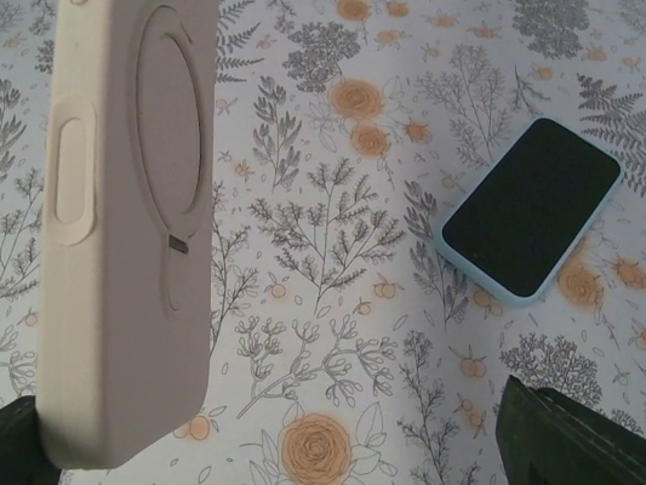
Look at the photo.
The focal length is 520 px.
is the pale blue case near (512, 300) left of my fingertips?
a) No
b) Yes
a

Would carrying the cream case near (126, 205) to the phone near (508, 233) move it farther from the camera or closer to the camera?
a) farther
b) closer
a

If a person carried the pale blue case near (512, 300) to the cream case near (126, 205), would they be moving it farther from the camera or closer to the camera?
a) closer
b) farther
a

